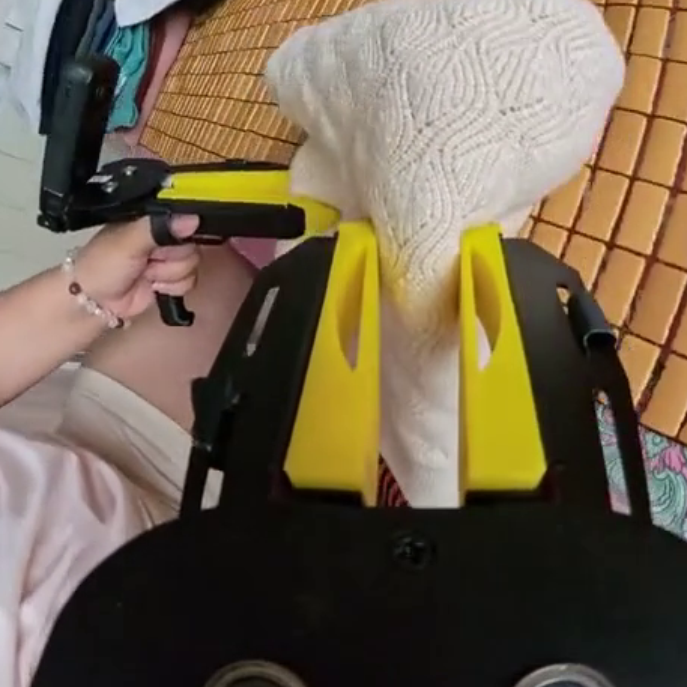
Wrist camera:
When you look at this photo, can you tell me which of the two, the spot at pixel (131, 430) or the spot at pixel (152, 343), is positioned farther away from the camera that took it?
the spot at pixel (152, 343)

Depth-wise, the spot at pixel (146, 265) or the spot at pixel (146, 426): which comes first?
the spot at pixel (146, 265)

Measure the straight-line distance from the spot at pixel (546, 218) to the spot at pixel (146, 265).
approx. 258 mm

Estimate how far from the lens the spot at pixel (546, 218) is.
approx. 211 mm

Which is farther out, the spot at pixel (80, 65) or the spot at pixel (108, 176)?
the spot at pixel (108, 176)

